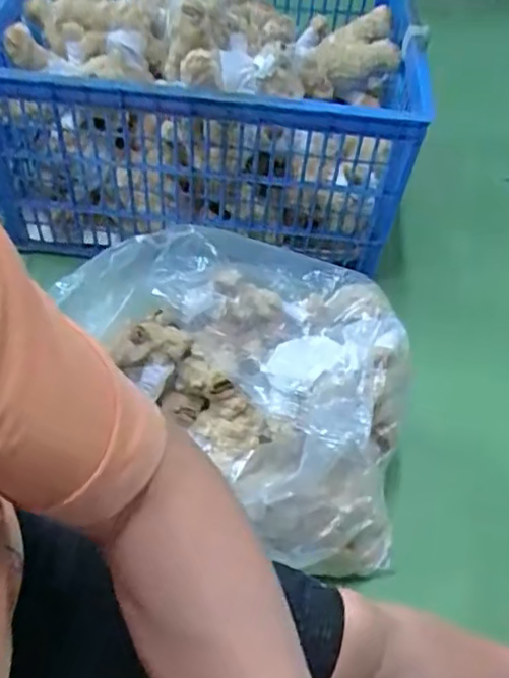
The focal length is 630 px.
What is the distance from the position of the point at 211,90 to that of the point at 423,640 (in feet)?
2.750

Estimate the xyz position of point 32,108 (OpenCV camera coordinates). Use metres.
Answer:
(-0.392, -0.407, 1.092)

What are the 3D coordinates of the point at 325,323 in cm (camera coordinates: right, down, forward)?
(11.0, -2.5, 97.6)

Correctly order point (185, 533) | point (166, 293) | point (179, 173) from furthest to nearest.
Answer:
point (179, 173) > point (166, 293) > point (185, 533)

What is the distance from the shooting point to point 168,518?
35.6 centimetres

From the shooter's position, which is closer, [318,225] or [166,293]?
[166,293]

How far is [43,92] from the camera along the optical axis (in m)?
1.056

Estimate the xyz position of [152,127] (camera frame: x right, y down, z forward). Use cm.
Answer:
(-18.2, -38.1, 111.8)

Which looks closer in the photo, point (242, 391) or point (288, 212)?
point (242, 391)

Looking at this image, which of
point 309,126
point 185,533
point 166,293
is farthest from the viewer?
point 309,126

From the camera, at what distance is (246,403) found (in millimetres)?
939

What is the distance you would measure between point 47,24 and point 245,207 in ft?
1.735

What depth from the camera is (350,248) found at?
1.278 m

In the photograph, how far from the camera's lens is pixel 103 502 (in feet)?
1.137

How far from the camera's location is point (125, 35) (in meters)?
1.161

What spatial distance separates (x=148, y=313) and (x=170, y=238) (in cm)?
15.0

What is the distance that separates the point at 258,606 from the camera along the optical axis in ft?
1.112

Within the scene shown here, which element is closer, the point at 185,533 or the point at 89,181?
the point at 185,533

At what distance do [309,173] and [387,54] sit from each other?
0.309 metres

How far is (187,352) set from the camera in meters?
0.972

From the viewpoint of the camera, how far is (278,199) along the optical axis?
4.035 feet

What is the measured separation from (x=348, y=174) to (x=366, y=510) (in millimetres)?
594

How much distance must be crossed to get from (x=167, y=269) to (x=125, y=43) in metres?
0.534
